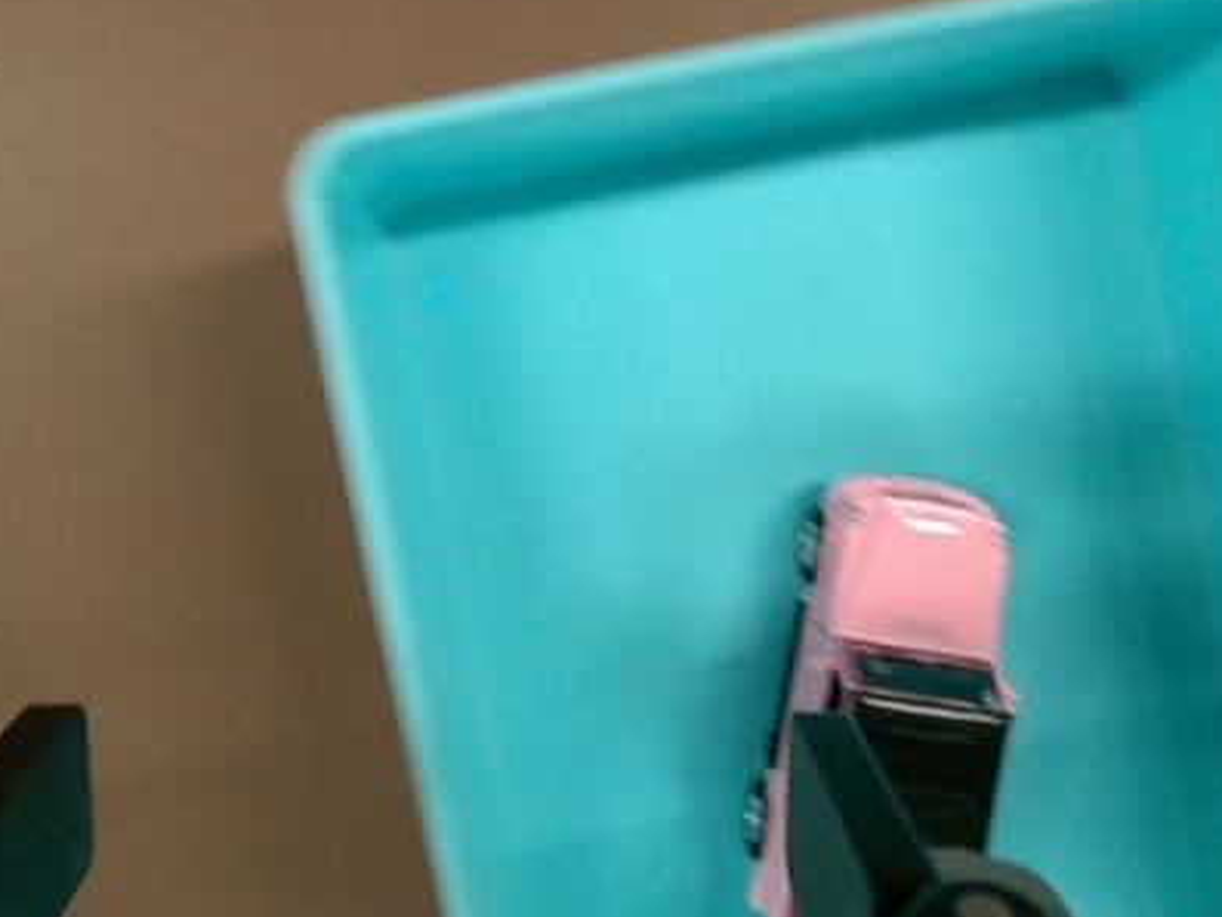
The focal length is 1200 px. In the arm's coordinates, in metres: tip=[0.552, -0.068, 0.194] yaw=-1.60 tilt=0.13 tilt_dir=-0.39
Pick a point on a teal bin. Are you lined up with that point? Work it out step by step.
Teal bin: at (1093, 251)
Going straight down, the gripper lands at: (456, 525)
Error right in the picture ≈ 0.181 m
Error up in the picture ≈ 0.074 m
Picture right, in the arm's axes = (cos(yaw), sin(yaw)) = (cos(-1.60), sin(-1.60)) = (-0.029, -1.000)
Picture up, in the arm's axes = (-sin(yaw), cos(yaw)) = (1.000, -0.029)
Move = error right × picture right + error up × picture up = 0.181 × (-0.029, -1.000) + 0.074 × (1.000, -0.029) = (0.069, -0.183) m
Goal = tip + move = (0.552, -0.068) + (0.069, -0.183) = (0.621, -0.251) m
Length of the move = √(0.069² + (-0.183)²) = 0.196 m
Lined up (within 0.02 m)? 0.196 ≥ 0.02, so no
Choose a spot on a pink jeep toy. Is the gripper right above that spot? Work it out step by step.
Pink jeep toy: at (874, 523)
Going straight down, the gripper lands at: (456, 525)
Error right in the picture ≈ 0.103 m
Error up in the picture ≈ 0.006 m
Picture right, in the arm's axes = (cos(yaw), sin(yaw)) = (cos(-1.60), sin(-1.60)) = (-0.029, -1.000)
Picture up, in the arm's axes = (-sin(yaw), cos(yaw)) = (1.000, -0.029)
Move = error right × picture right + error up × picture up = 0.103 × (-0.029, -1.000) + 0.006 × (1.000, -0.029) = (0.003, -0.103) m
Goal = tip + move = (0.552, -0.068) + (0.003, -0.103) = (0.555, -0.171) m
Length of the move = √(0.003² + (-0.103)²) = 0.103 m
Lined up (within 0.02 m)? 0.103 ≥ 0.02, so no
